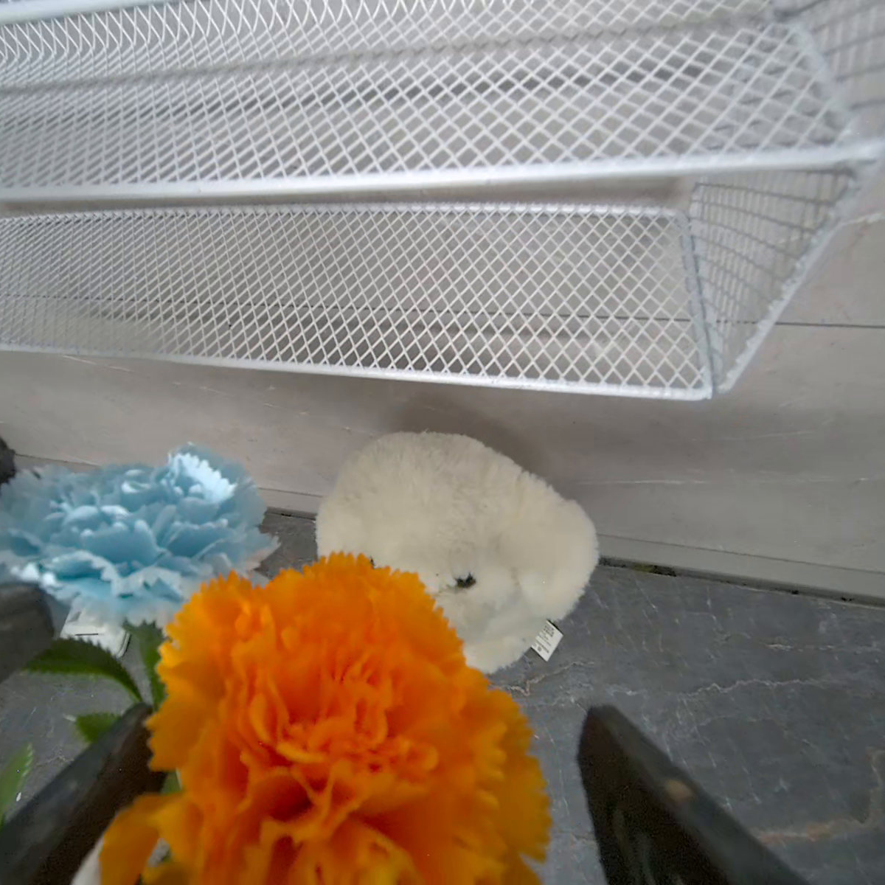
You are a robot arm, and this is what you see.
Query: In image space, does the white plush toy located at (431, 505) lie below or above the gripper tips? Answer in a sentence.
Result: In the picture, the white plush toy located at (431, 505) is above the gripper tips.
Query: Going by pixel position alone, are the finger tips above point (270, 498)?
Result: No.
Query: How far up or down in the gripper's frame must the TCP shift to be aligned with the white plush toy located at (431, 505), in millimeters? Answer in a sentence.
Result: The up/down offset of the white plush toy located at (431, 505) from the tool axis, in gripper coordinates, is 51 mm down.
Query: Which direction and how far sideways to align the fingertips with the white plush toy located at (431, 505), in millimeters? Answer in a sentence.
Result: Measured left/right from the fingertips, the white plush toy located at (431, 505) sits 25 mm to the right.
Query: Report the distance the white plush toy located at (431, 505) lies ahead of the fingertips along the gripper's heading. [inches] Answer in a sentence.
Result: Counting only the direction the gripper points, the white plush toy located at (431, 505) is ahead of the jaw tips by 5.9 in.
